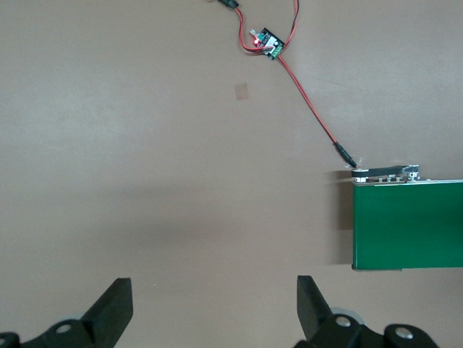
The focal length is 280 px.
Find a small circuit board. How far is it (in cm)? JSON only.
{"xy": [264, 39], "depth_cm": 50.3}
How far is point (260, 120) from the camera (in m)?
0.532
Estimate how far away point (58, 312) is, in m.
0.621
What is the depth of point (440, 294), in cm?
55.6
